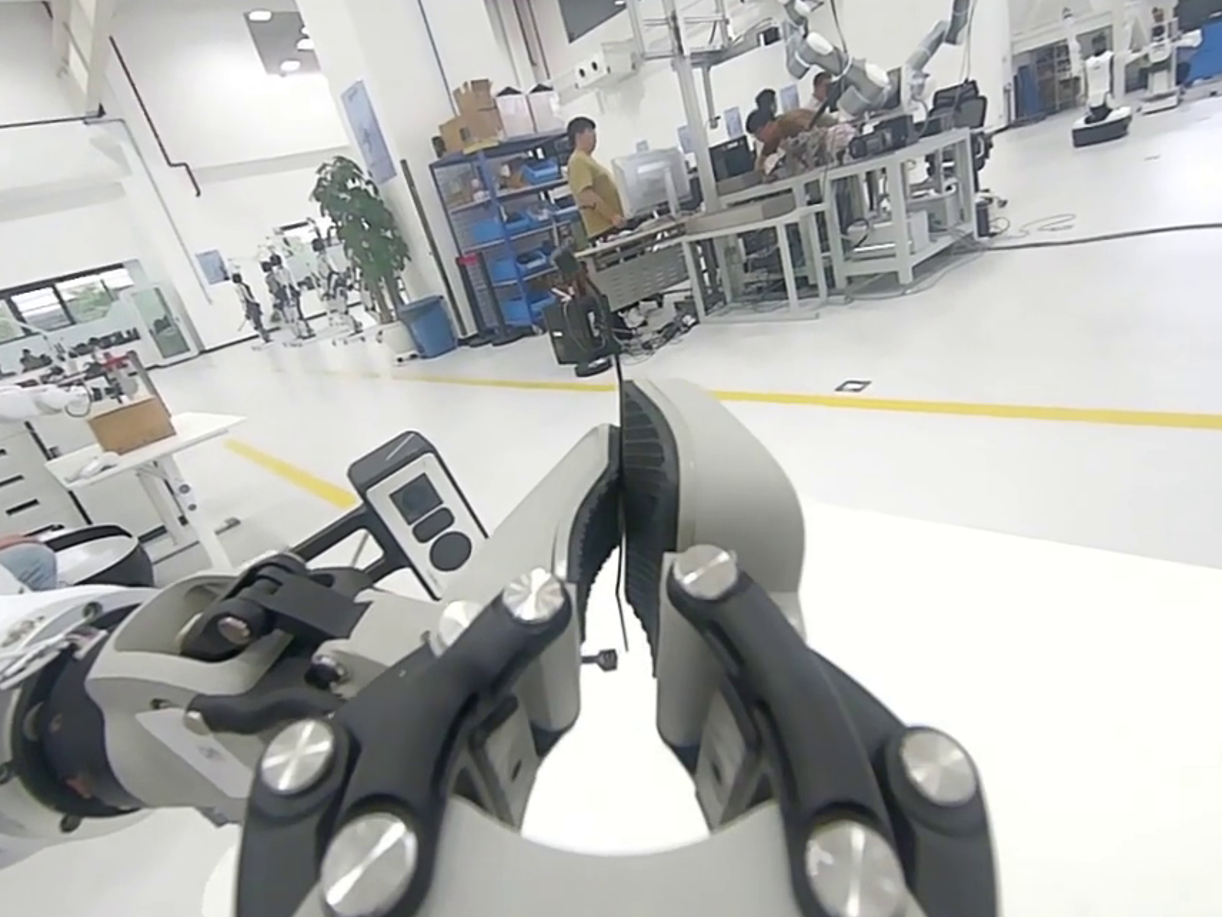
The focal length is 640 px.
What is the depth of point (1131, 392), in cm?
209.6
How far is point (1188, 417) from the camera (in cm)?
187.8
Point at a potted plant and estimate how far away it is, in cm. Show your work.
Location: (343, 193)
Edges: (329, 162), (403, 301)
Size in pixels = sqrt((403 - 329)^2 + (301 - 162)^2) = 157 px
True size: about 130.7 cm
Distance from the camera = focal length * true size / size in pixels = 640 * 130.7 / 157 = 532.8 cm
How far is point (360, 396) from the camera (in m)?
4.957
